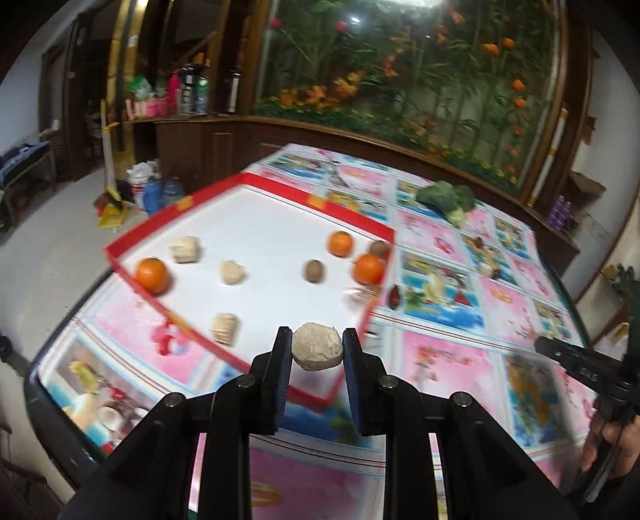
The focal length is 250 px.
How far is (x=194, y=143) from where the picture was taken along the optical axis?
1157 mm

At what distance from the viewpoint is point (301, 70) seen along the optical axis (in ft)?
3.319

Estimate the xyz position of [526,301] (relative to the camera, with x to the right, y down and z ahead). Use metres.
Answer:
(0.362, 0.053, 0.311)

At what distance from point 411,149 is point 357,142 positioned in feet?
0.983

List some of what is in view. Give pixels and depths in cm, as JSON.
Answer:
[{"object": "red-rimmed white tray", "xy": [248, 182], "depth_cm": 36.8}]

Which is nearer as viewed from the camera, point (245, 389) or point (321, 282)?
point (245, 389)

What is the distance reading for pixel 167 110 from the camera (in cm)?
114.0

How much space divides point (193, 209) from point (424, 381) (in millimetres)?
329

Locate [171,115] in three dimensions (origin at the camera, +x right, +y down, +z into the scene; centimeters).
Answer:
(-92.2, -98.4, 113.3)

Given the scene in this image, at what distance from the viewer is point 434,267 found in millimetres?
323

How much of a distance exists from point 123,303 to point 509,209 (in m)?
1.634

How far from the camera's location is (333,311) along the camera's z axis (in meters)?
0.225

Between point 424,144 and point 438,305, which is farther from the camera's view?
point 424,144

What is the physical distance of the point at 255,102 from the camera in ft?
3.786

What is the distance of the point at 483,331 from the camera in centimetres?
24.4

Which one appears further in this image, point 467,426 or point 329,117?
point 329,117

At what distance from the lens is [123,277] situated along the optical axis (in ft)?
0.568

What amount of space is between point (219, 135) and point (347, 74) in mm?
779
